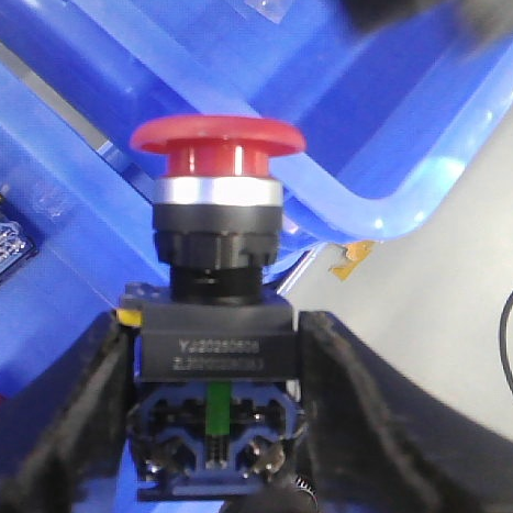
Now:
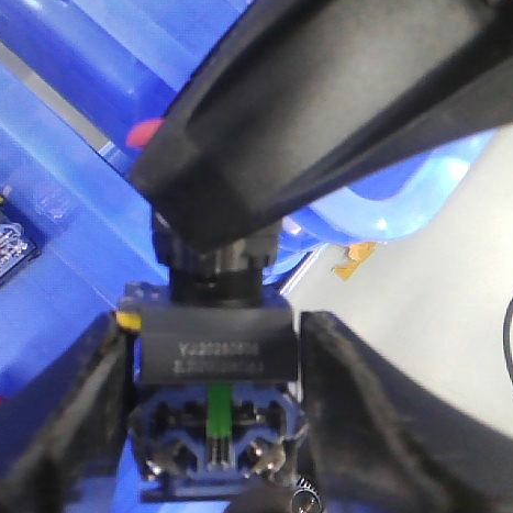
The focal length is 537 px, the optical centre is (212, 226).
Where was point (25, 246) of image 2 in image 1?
[23, 245]
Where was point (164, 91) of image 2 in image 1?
[163, 91]
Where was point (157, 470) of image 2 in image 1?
[155, 469]
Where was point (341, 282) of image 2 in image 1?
[338, 283]
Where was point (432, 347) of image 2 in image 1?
[428, 347]
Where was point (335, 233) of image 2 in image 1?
[332, 232]
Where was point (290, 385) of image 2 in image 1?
[289, 383]
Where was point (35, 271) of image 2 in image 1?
[33, 270]
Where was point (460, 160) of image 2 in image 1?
[457, 161]
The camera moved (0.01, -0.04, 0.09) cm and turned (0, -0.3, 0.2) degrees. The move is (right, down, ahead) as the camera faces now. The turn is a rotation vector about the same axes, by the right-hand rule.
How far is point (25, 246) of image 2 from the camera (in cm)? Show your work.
Same point in image 1: (23, 245)
Lens distortion: small
Corrected for the turn = (23, 245) rotated by (0, 0.3, -0.2) degrees = (26, 246)
Parallax in x = 26 - 25 = 1 px, too small to triangulate
Depth by eye ≈ 29.3 cm
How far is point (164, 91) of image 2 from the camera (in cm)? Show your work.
Same point in image 1: (163, 91)
Lens distortion: small
Corrected for the turn = (163, 91) rotated by (0, 0.3, -0.2) degrees = (165, 91)
Parallax in x = 165 - 164 = 1 px, too small to triangulate
Depth by eye ≈ 21.0 cm
